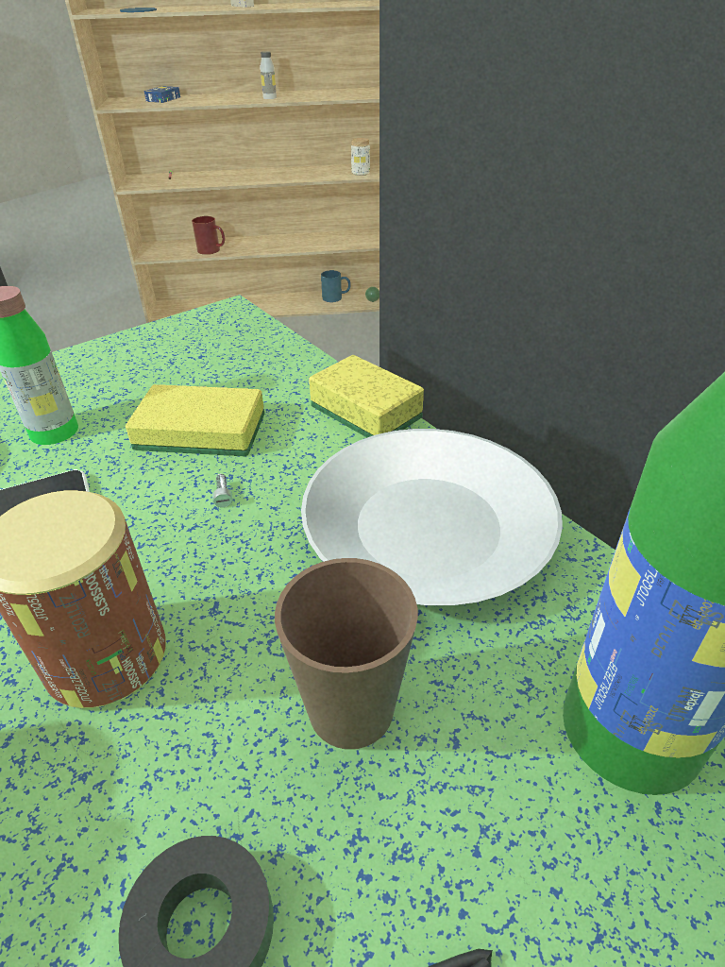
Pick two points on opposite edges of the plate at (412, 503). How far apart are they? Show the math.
True size ≈ 18.5 cm
Edge pixels: (325, 463), (545, 564)
Apparent size = √((545 − 325)² + (564 − 463)²) = 242 px
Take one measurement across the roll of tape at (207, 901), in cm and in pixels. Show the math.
True size ≈ 6.4 cm
Edge pixels: (126, 901), (271, 901)
Apparent size = 271 − 126 = 145 px
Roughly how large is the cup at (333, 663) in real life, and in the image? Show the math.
True size ≈ 10.0 cm
Edge pixels: (316, 733), (360, 559)
Apparent size = √((360 − 316)² + (733 − 559)²) = 179 px
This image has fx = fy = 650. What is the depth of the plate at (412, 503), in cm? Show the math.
Distance from the camera = focal length × true size ÷ apparent size = 650 × 18.5 ÷ 242 = 49.7 cm
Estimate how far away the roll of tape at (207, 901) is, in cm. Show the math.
Distance from the camera = focal length × true size ÷ apparent size = 650 × 6.4 ÷ 145 = 28.7 cm
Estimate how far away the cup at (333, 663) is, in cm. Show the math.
Distance from the camera = focal length × true size ÷ apparent size = 650 × 10.0 ÷ 179 = 36.3 cm
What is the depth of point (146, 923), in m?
0.279
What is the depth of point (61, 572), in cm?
31.2
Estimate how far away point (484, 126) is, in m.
0.690
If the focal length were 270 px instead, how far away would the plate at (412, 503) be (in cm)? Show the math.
Distance from the camera = focal length × true size ÷ apparent size = 270 × 18.5 ÷ 242 = 20.6 cm
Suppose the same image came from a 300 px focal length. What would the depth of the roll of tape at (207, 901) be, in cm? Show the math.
Distance from the camera = focal length × true size ÷ apparent size = 300 × 6.4 ÷ 145 = 13.2 cm
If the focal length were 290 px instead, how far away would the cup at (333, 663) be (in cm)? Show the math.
Distance from the camera = focal length × true size ÷ apparent size = 290 × 10.0 ÷ 179 = 16.2 cm
